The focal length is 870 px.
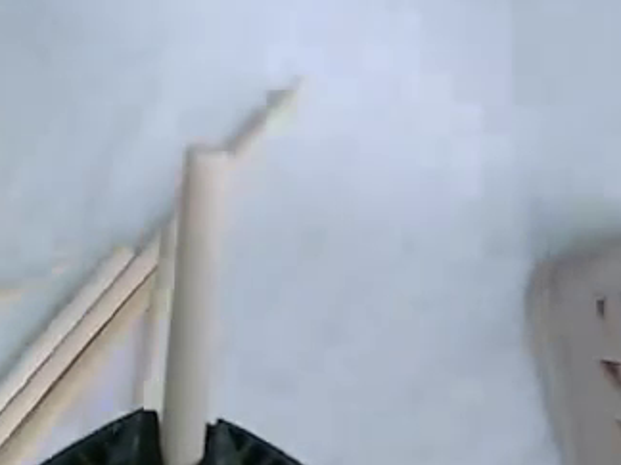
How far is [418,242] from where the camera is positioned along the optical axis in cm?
24.8

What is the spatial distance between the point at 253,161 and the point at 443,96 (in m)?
0.056

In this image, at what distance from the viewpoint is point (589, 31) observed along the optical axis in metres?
0.261

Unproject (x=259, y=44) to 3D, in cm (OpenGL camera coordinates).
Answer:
(-1.4, 5.1, -24.3)

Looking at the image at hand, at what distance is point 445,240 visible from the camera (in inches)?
9.82

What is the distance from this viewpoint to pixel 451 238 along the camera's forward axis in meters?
0.250

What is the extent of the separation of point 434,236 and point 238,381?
2.66 inches

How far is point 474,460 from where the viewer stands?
24.7 cm

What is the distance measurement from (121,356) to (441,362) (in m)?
0.089

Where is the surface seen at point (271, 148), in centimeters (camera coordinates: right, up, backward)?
(-1.1, 2.3, -24.2)

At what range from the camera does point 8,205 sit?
227 millimetres

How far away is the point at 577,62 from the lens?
0.852 feet

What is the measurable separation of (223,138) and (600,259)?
104 mm

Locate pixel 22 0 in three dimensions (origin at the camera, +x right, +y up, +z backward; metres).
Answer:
(-0.077, 0.062, -0.231)

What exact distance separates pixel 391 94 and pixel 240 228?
56mm

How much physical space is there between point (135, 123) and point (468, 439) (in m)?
0.127

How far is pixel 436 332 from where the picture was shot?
247 millimetres

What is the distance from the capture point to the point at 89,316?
0.228 meters
